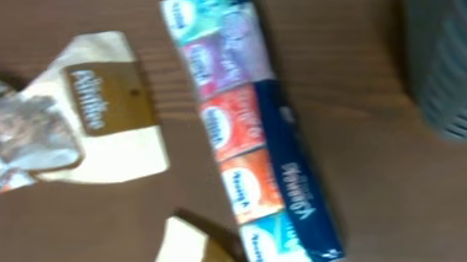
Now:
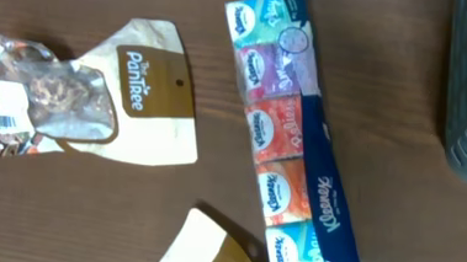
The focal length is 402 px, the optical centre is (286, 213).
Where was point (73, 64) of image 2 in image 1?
[23, 95]
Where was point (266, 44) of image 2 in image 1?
[208, 36]
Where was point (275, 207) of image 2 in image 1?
[245, 203]
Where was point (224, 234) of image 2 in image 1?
[206, 237]
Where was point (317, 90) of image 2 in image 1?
[269, 73]
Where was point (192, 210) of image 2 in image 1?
[170, 220]
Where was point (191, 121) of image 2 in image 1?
[155, 129]
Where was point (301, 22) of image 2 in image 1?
[240, 5]
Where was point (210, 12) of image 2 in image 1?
[153, 13]
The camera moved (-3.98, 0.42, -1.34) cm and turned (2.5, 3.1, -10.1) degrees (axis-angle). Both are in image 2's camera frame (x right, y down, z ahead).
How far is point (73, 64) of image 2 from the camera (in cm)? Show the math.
Match in image 1: (23, 95)
Lens distortion: small
Corrected for the turn = (23, 95) rotated by (-2.5, -3.1, 10.1) degrees = (19, 63)
Disparity in x = 19 − 73 = -54 px
Pixels from centre = 19 − 286 = -267 px
Depth = (focal length × move right − pixels from centre × move ahead) ÷ disparity = (402 × (-3.98) − (-267) × (-1.34)) ÷ (-54) = (-1599.96 − 357.78) ÷ (-54) = -1957.74 ÷ (-54) = 36.3 cm
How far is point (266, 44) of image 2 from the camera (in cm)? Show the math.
Match in image 1: (208, 36)
Lens distortion: small
Corrected for the turn = (208, 36) rotated by (-2.5, -3.1, 10.1) degrees = (218, 42)
Disparity in x = 218 − 266 = -48 px
Pixels from centre = 218 − 286 = -68 px
Depth = (focal length × move right − pixels from centre × move ahead) ÷ disparity = (402 × (-3.98) − (-68) × (-1.34)) ÷ (-48) = (-1599.96 − 91.12) ÷ (-48) = -1691.08 ÷ (-48) = 35.2 cm
